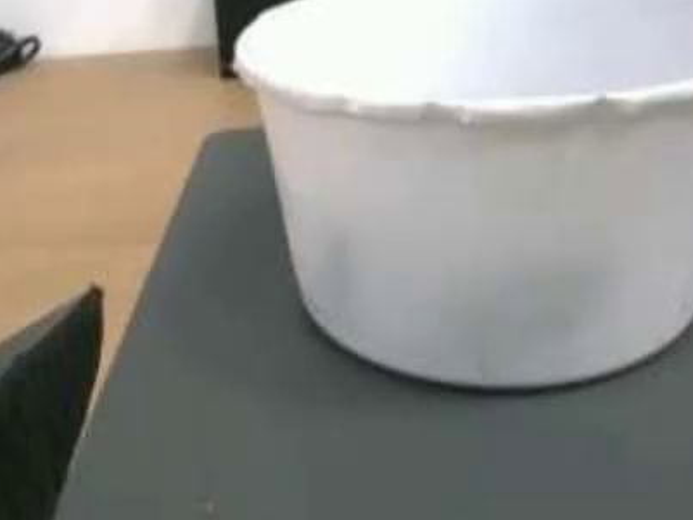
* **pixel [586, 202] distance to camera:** 29.7 cm
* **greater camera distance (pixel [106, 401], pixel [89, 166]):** pixel [89, 166]
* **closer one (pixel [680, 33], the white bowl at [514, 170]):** the white bowl at [514, 170]
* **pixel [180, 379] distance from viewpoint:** 35.2 cm
